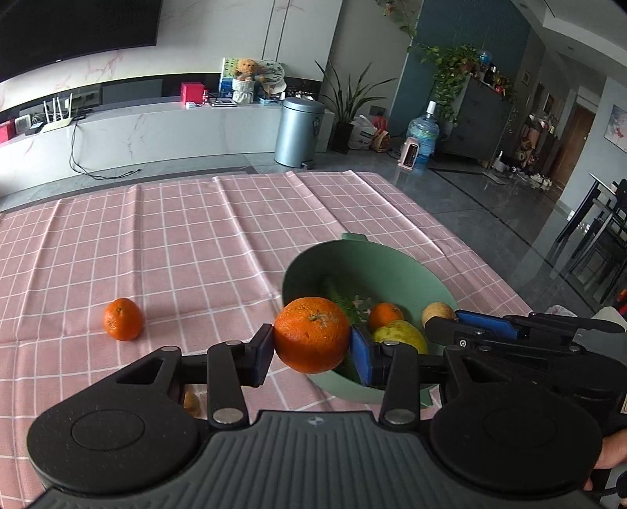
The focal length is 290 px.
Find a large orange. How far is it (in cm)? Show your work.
Pixel: (312, 334)
Opposite edges: (312, 297), (312, 374)
Apparent span = 374 − 297 = 77 px
Real span ≈ 3.9 cm
Distance from the camera = focal length × real span / apparent span = 290 × 3.9 / 77 = 14.7 cm
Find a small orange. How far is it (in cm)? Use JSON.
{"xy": [124, 319], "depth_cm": 24.7}
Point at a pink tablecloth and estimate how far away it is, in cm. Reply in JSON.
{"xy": [176, 243], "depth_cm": 39.9}
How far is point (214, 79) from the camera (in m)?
1.52
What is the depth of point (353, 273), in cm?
36.5
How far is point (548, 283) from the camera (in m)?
1.41
